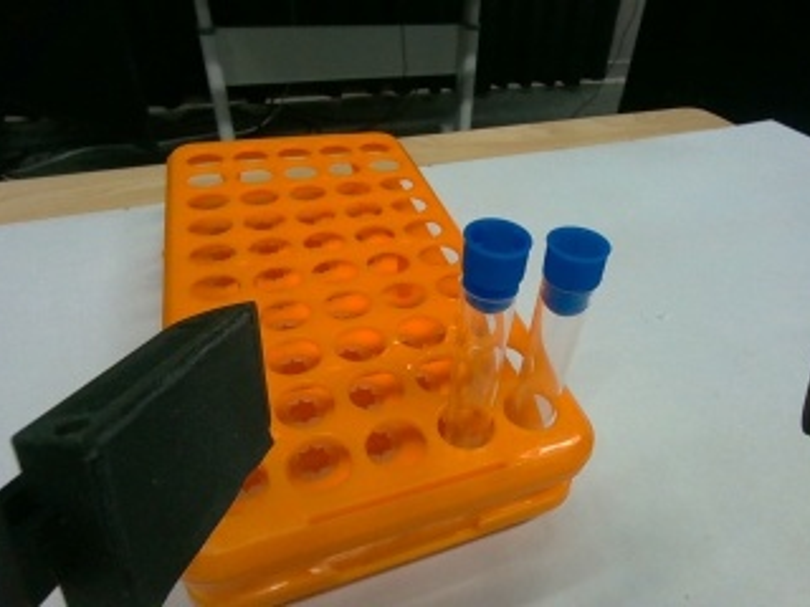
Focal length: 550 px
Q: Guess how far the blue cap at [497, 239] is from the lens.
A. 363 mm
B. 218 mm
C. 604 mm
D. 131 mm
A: D
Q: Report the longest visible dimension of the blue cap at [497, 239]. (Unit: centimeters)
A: 2.2 cm
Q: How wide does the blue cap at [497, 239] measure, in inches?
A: 0.6 in
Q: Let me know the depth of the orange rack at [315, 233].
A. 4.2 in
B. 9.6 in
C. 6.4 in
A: B
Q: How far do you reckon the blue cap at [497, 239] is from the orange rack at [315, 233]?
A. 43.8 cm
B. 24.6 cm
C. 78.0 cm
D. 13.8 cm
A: D
